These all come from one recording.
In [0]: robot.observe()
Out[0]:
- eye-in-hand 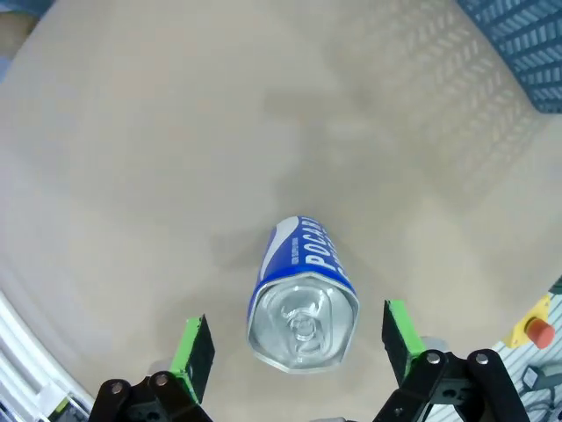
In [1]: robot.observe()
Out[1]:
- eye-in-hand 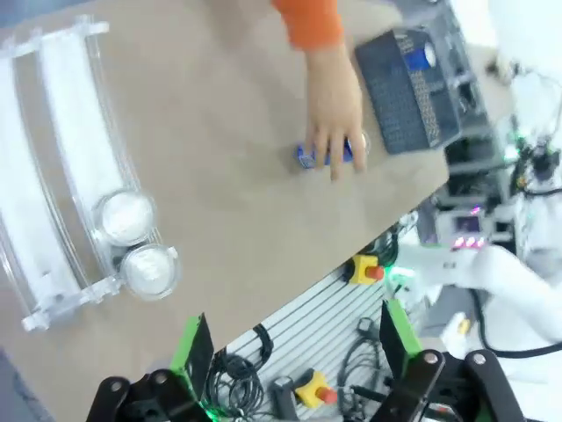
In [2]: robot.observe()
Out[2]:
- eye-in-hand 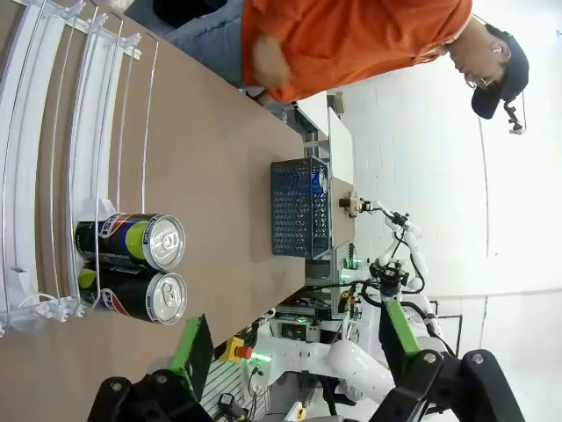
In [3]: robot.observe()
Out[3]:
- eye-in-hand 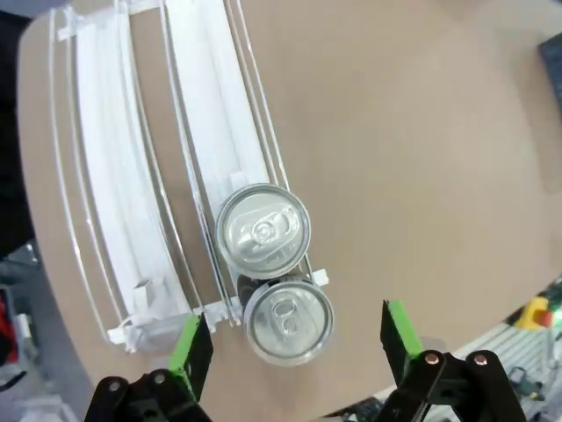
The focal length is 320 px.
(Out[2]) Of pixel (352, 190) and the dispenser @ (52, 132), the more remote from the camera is pixel (352, 190).
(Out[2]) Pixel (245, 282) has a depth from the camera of 78.3 centimeters.
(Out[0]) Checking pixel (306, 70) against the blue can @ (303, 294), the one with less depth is the blue can @ (303, 294).
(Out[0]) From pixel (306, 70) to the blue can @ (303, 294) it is 17.9 centimeters.
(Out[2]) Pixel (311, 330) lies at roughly 291.4 centimeters from the camera.
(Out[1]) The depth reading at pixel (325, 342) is 81.2 centimeters.
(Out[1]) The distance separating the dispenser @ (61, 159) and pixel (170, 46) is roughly 24.2 centimeters.
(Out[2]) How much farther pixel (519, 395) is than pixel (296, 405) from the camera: 177.5 centimeters.
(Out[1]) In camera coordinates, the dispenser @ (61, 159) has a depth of 34.6 centimeters.
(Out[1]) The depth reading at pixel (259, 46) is 53.2 centimeters.
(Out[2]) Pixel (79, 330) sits 33.6 centimeters from the camera.
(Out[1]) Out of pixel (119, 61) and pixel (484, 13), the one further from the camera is pixel (484, 13).
